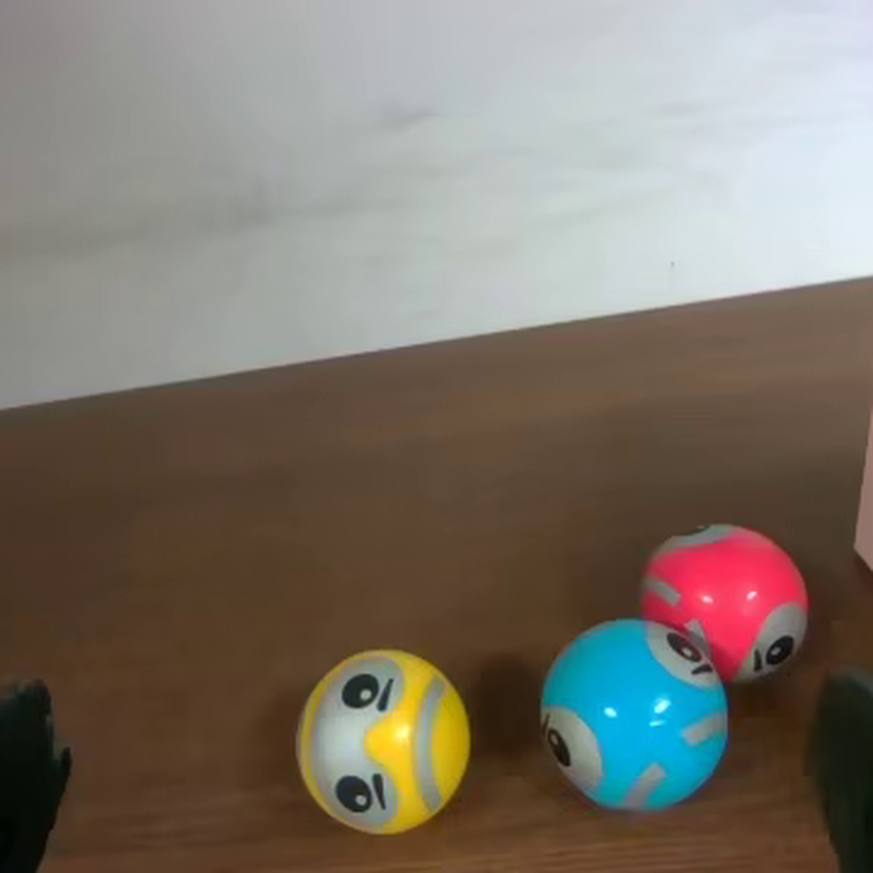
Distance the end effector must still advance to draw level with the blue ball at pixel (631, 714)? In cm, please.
10.2 cm
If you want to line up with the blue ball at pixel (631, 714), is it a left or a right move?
Right
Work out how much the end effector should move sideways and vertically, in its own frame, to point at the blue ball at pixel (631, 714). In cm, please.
5.6 cm right, 10.3 cm down
